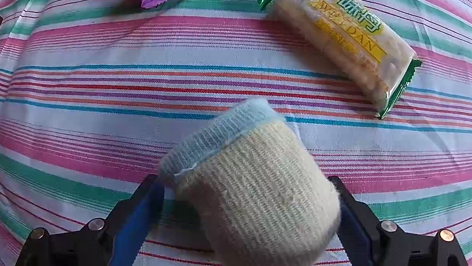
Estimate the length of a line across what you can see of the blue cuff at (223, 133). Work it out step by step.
Real size ≈ 5.4 cm
Endpoints: (159, 171), (270, 106)
Apparent size = √((270 − 159)² + (171 − 106)²) = 129 px
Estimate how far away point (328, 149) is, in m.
0.12
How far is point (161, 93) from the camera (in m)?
0.13
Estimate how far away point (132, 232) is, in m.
0.07
